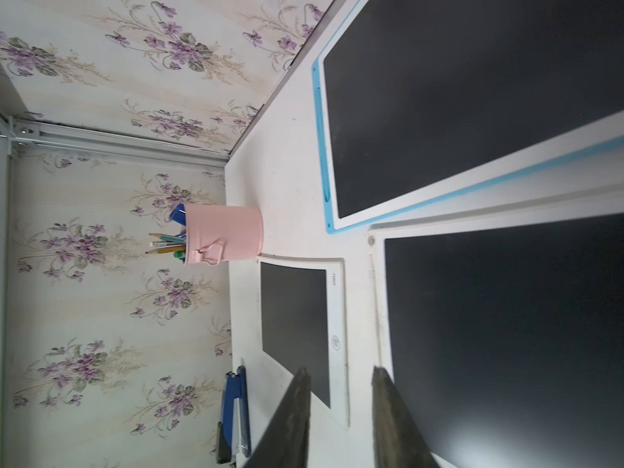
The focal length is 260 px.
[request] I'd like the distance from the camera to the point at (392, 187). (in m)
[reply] 0.204 m
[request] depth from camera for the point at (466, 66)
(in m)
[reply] 0.151 m
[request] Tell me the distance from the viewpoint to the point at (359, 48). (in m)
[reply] 0.236 m
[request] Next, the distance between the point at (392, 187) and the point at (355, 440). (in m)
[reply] 0.228 m
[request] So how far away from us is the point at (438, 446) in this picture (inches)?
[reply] 6.8 in
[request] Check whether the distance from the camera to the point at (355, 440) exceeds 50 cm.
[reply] nope
